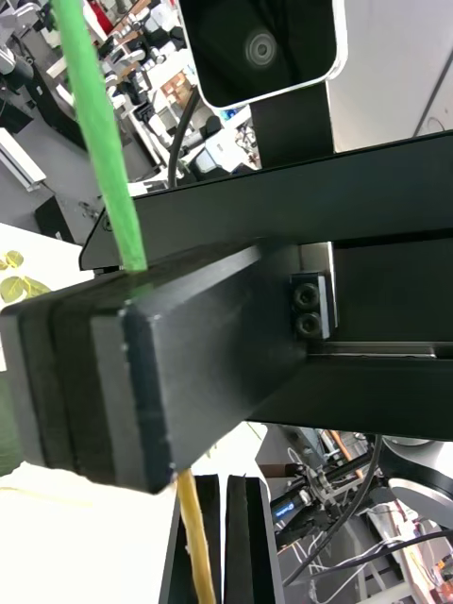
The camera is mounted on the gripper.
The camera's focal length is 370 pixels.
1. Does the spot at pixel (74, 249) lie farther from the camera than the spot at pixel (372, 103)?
no
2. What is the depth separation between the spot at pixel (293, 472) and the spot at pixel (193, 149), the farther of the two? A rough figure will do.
104 cm
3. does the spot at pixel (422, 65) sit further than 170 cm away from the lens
yes
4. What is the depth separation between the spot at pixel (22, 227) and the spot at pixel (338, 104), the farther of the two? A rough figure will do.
292 cm
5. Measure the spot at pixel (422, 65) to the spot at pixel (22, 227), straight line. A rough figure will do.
325 cm
